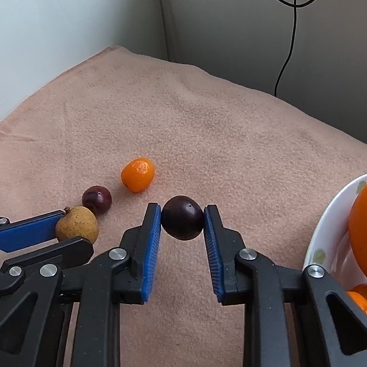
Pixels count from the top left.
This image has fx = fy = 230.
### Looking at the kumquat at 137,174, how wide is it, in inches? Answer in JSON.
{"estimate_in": 1.1}

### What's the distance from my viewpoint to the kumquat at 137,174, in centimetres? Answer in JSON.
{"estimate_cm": 17.1}

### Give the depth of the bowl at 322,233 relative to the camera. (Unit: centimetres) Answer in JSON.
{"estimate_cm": 11.2}

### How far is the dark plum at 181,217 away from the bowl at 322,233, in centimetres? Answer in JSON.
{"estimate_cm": 8.7}

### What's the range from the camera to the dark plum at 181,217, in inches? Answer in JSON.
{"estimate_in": 4.4}

